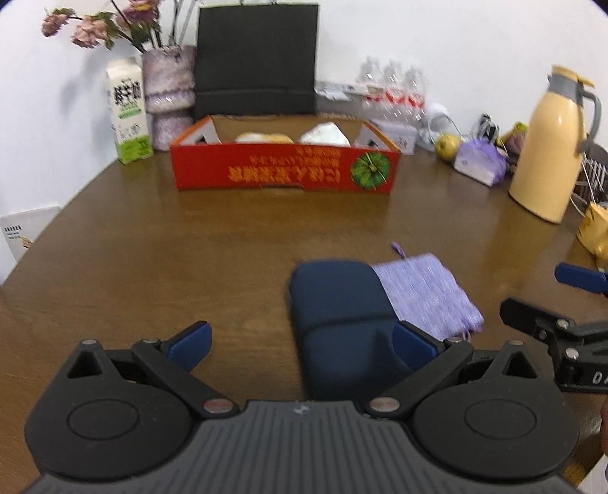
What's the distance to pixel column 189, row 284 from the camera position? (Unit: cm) 23.6 centimetres
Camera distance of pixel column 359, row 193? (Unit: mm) 396 millimetres
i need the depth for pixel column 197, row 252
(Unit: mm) 274 millimetres
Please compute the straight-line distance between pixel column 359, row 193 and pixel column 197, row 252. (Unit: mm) 240 millimetres
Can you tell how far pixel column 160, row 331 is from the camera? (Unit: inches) 7.6 inches
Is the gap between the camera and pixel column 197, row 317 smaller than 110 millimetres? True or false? false
